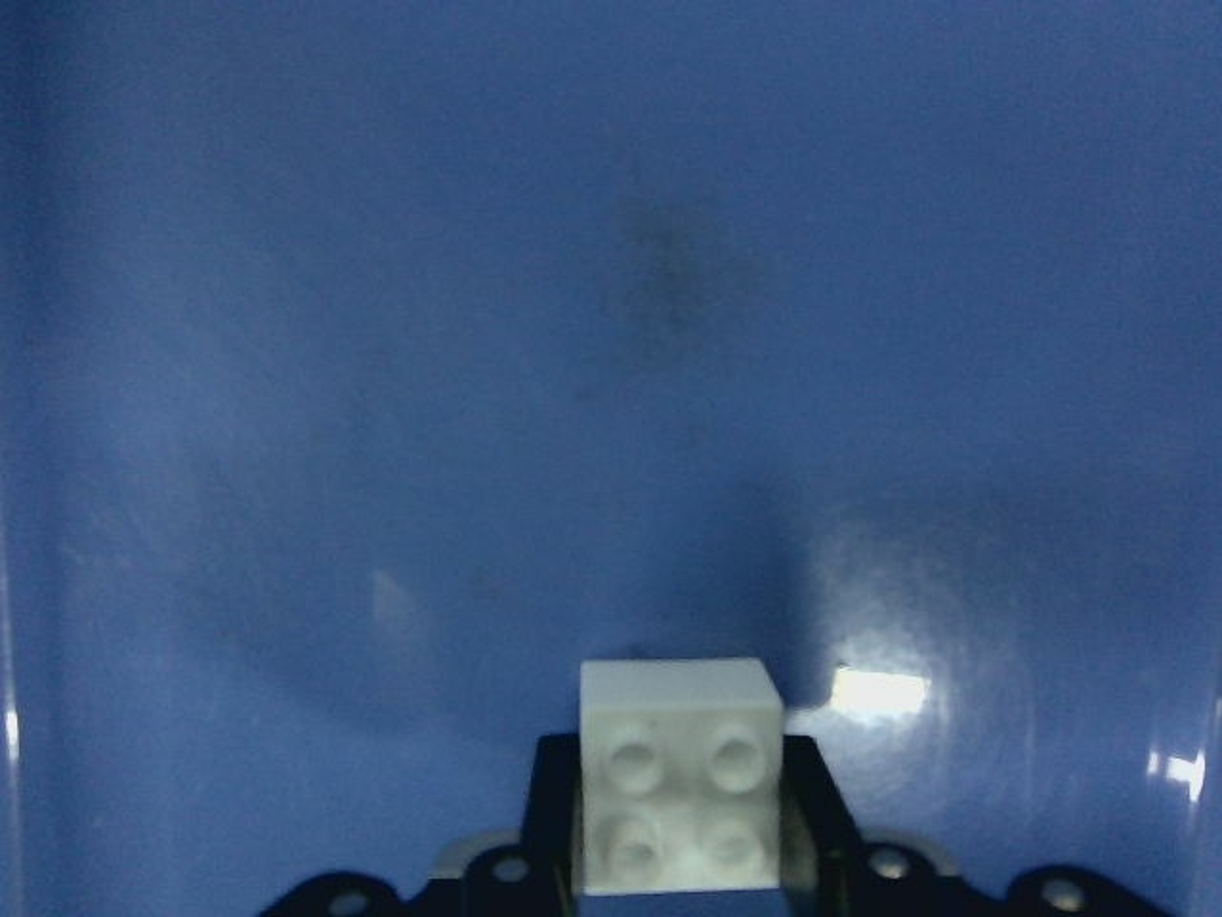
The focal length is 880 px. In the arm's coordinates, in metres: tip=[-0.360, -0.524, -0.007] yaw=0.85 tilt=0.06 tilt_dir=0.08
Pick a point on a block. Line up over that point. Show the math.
Block: pixel (680, 734)
Where the gripper would land: (684, 778)
Gap right in the picture ≈ -0.002 m
Gap up in the picture ≈ 0.019 m
Picture right, in the arm's axes = (cos(yaw), sin(yaw)) = (cos(0.85), sin(0.85)) = (0.660, 0.751)
Picture up, in the arm's axes = (-sin(yaw), cos(yaw)) = (-0.751, 0.660)
Move = gap right × picture right + gap up × picture up = -0.002 × (0.660, 0.751) + 0.019 × (-0.751, 0.660) = (-0.016, 0.011) m
Target = tip + move = (-0.360, -0.524) + (-0.016, 0.011) = (-0.376, -0.513) m
Length of the move = √((-0.016)² + 0.011²) = 0.019 m
Lined up already (within 0.02 m)? 0.019 < 0.02, so yes
